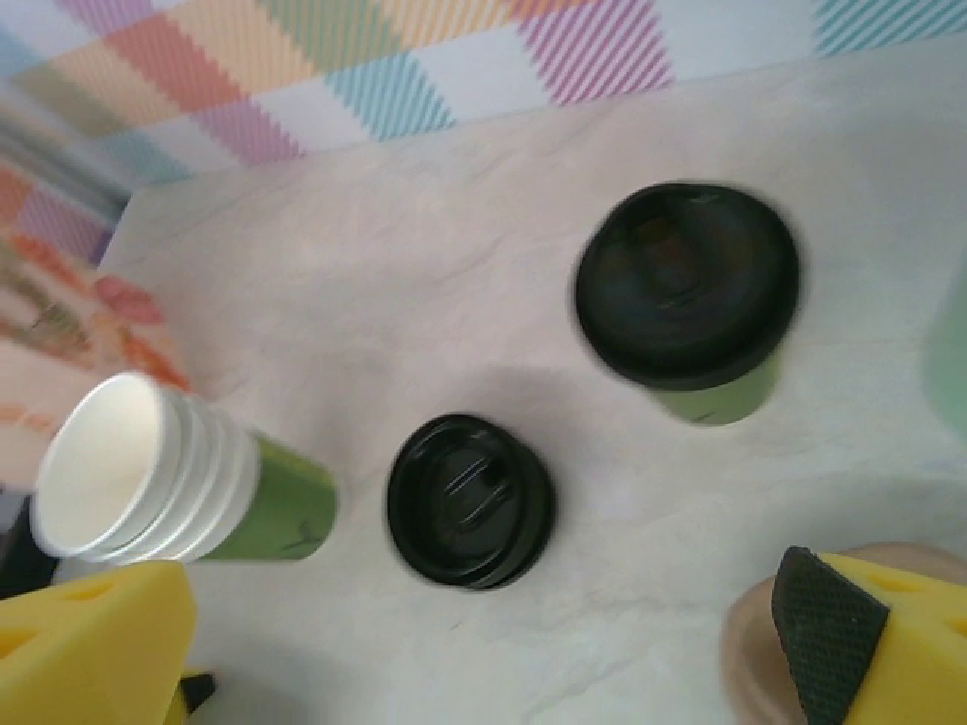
estimated width of the round black lid at pixel <688, 284> = 82 millimeters.
the round black lid at pixel <688, 284> distance to camera = 219 millimeters.
